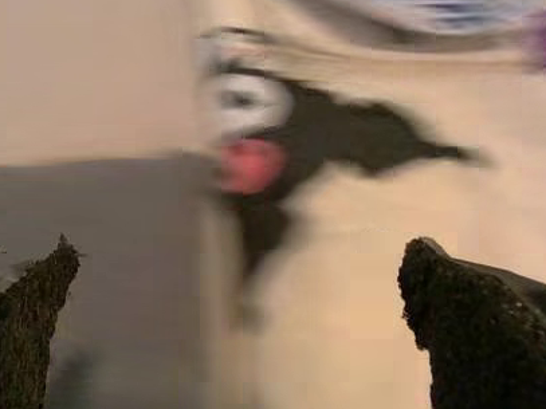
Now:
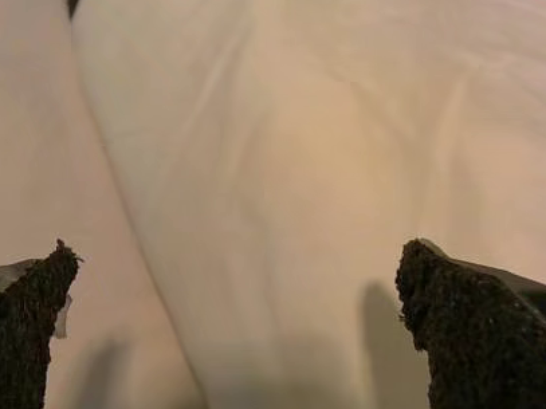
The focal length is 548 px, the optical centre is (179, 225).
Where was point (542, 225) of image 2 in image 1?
out of view
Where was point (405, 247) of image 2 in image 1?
on the gripper
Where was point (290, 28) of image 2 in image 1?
out of view
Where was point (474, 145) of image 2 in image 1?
out of view
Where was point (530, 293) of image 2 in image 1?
on the gripper
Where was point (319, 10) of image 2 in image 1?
out of view
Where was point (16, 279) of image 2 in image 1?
on the gripper
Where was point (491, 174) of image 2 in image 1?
out of view
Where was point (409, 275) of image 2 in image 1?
on the gripper
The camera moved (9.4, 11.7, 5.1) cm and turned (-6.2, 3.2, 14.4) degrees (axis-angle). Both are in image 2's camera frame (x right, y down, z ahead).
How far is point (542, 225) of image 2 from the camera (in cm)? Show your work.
In image 1: out of view, so can't triangulate
Depth: about 14.4 cm
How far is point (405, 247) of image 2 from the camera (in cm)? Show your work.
In image 1: it moves with the camera, so can't triangulate
Depth: about 11.4 cm
